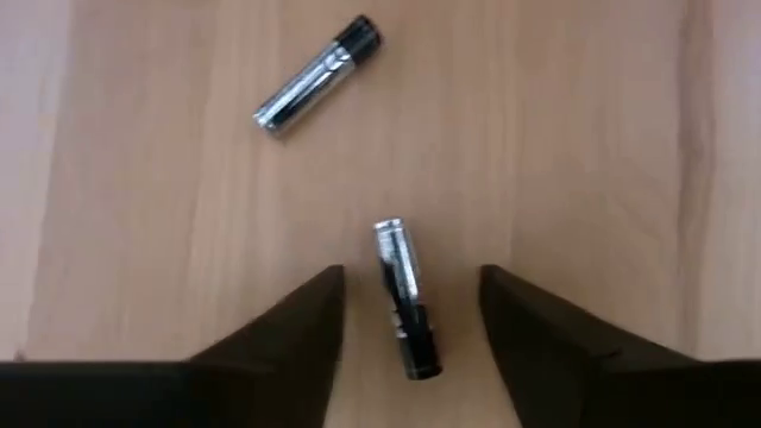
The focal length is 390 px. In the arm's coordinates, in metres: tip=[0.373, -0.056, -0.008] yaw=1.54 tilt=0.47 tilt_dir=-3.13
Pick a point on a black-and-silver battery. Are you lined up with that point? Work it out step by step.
Black-and-silver battery: pixel (397, 257)
Going straight down, the gripper lands at: (419, 285)
Error right in the image ≈ -0.006 m
Error up in the image ≈ 0.008 m
Image right, in the arm's axes = (cos(yaw), sin(yaw)) = (cos(1.54), sin(1.54)) = (0.031, 1.000)
Image up, in the arm's axes = (-sin(yaw), cos(yaw)) = (-1.000, 0.031)
Move = error right * image right + error up * image up = -0.006 * (0.031, 1.000) + 0.008 * (-1.000, 0.031) = (-0.008, -0.006) m
Target = tip + move = (0.373, -0.056) + (-0.008, -0.006) = (0.365, -0.062) m
Distance to move = sqrt((-0.008)^2 + (-0.006)^2) = 0.010 m
Lined up (within 0.02 m)? 0.010 < 0.02, so yes
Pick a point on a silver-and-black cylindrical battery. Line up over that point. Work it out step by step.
Silver-and-black cylindrical battery: pixel (350, 49)
Going straight down, the gripper lands at: (419, 285)
Error right in the image ≈ -0.019 m
Error up in the image ≈ 0.064 m
Image right, in the arm's axes = (cos(yaw), sin(yaw)) = (cos(1.54), sin(1.54)) = (0.031, 1.000)
Image up, in the arm's axes = (-sin(yaw), cos(yaw)) = (-1.000, 0.031)
Move = error right * image right + error up * image up = -0.019 * (0.031, 1.000) + 0.064 * (-1.000, 0.031) = (-0.065, -0.017) m
Target = tip + move = (0.373, -0.056) + (-0.065, -0.017) = (0.308, -0.073) m
Distance to move = sqrt((-0.065)^2 + (-0.017)^2) = 0.067 m
Lined up already (within 0.02 m)? 0.067 >= 0.02, so no
